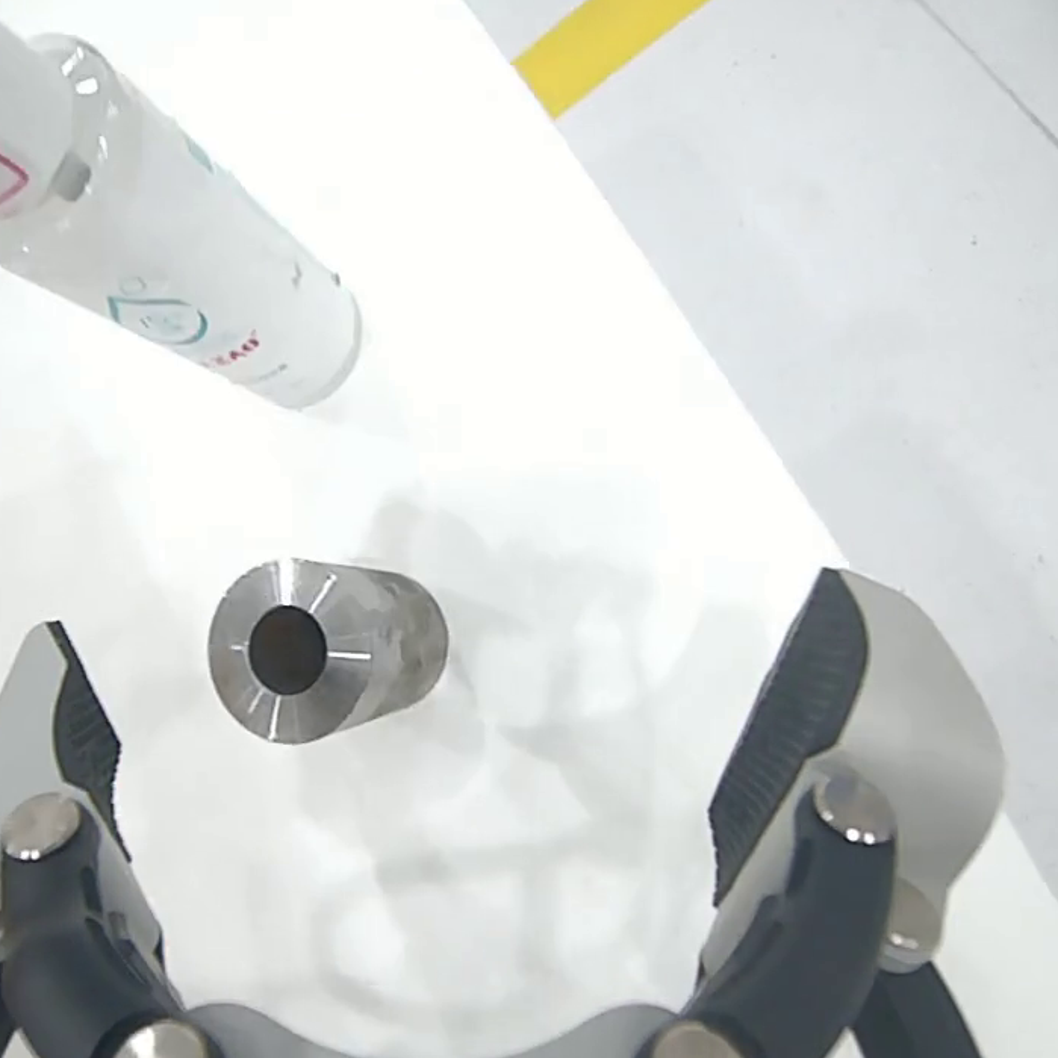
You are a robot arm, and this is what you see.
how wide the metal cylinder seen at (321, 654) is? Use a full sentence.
The physical width of the metal cylinder seen at (321, 654) comes out to 33 mm.
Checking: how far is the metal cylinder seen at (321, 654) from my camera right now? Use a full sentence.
Judging by eye, the metal cylinder seen at (321, 654) is 144 mm from the camera.
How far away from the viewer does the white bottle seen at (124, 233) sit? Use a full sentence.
From where the picture was taken, the white bottle seen at (124, 233) is about 126 mm away.
